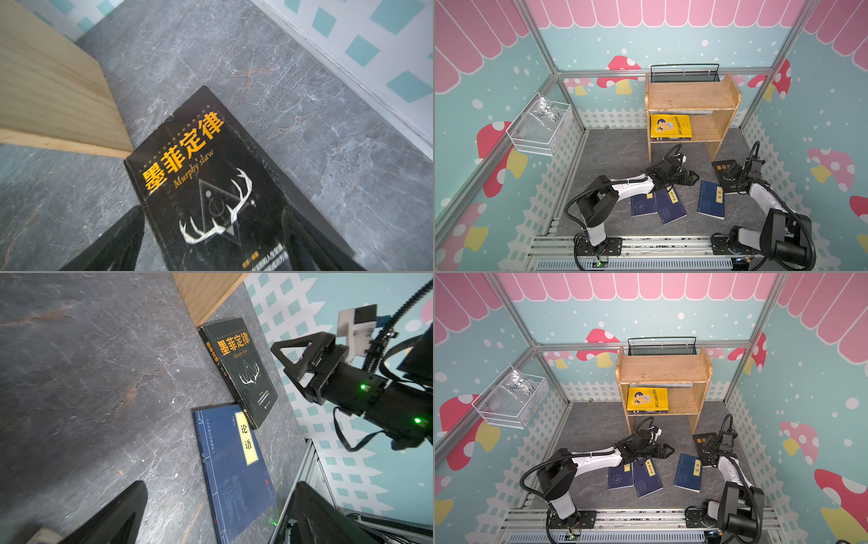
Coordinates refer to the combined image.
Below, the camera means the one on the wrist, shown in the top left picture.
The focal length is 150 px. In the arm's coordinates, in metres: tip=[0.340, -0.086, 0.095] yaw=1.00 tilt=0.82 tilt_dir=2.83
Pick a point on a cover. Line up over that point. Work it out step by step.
Cover: at (211, 187)
Spot straight below the gripper: (228, 203)
Offset right in the picture ≈ -0.019 m
Offset up in the picture ≈ 0.014 m
Picture right, in the arm's axes = (cos(yaw), sin(yaw)) = (cos(1.00), sin(1.00)) = (0.540, 0.841)
Picture up, in the arm's axes = (-sin(yaw), cos(yaw)) = (-0.841, 0.540)
Move = offset right × picture right + offset up × picture up = -0.019 × (0.540, 0.841) + 0.014 × (-0.841, 0.540) = (-0.022, -0.008) m
Target = tip + move = (0.340, -0.086) + (-0.022, -0.008) = (0.318, -0.094) m
Length of the move = √((-0.022)² + (-0.008)²) = 0.023 m
Lined up to begin with (within 0.02 m)? 0.023 ≥ 0.02, so no
